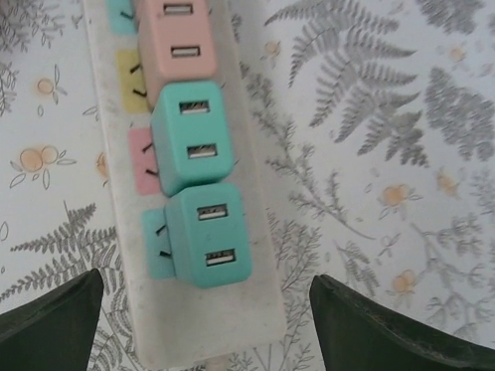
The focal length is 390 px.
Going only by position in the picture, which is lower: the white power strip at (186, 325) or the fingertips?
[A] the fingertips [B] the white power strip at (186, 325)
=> B
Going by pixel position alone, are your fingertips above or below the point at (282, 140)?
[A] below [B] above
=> A
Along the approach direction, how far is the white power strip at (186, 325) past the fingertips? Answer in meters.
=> 0.007m
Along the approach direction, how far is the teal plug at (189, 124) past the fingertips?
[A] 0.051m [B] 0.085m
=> A
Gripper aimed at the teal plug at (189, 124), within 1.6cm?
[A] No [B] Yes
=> A
